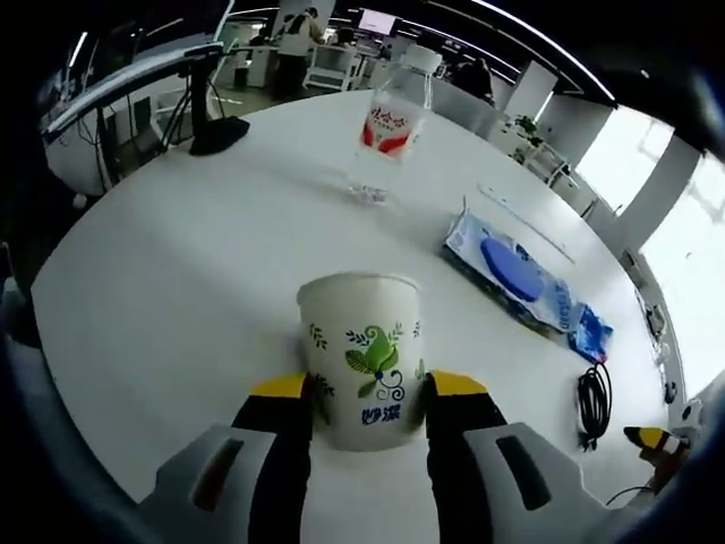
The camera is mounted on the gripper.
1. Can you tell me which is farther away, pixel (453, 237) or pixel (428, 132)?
Pixel (428, 132).
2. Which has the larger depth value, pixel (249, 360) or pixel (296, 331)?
Pixel (296, 331).
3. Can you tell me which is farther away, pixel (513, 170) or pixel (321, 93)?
Pixel (321, 93).
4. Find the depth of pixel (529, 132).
Approx. 244.3 cm.
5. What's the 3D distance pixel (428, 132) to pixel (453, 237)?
Approx. 44.6 cm.
